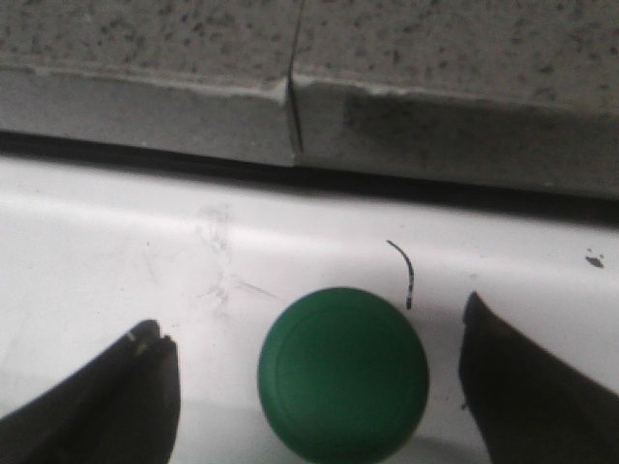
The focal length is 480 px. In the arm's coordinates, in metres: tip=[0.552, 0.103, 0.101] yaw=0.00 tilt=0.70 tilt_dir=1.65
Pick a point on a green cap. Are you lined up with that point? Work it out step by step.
Green cap: pixel (342, 376)
Spot straight below the gripper: (318, 351)
Gap right in the image ≈ 0.006 m
Gap up in the image ≈ -0.006 m
Image right, in the arm's axes = (cos(yaw), sin(yaw)) = (cos(0.00), sin(0.00)) = (1.000, 0.000)
Image up, in the arm's axes = (-sin(yaw), cos(yaw)) = (0.000, 1.000)
Move = gap right × image right + gap up × image up = 0.006 × (1.000, 0.000) + (-0.006) × (0.000, 1.000) = (0.006, -0.006) m
Goal = tip + move = (0.552, 0.103) + (0.006, -0.006) = (0.558, 0.097) m
Distance to move = √(0.006² + (-0.006)²) = 0.008 m
Lined up (within 0.02 m)? 0.008 < 0.02, so yes
